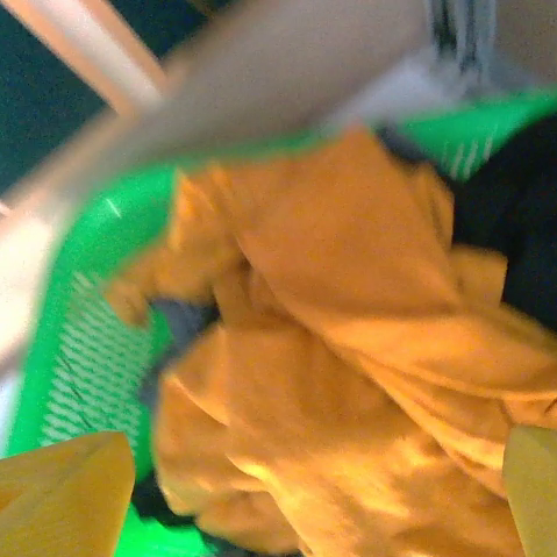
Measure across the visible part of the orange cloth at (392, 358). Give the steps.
Real span ≈ 19.1 cm
Edges: (226, 536), (491, 253)
Span in the image = √((491 − 226)² + (536 − 253)²) = 388 px
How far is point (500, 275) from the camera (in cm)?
20.5
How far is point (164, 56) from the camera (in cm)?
30.9
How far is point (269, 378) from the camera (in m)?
0.19
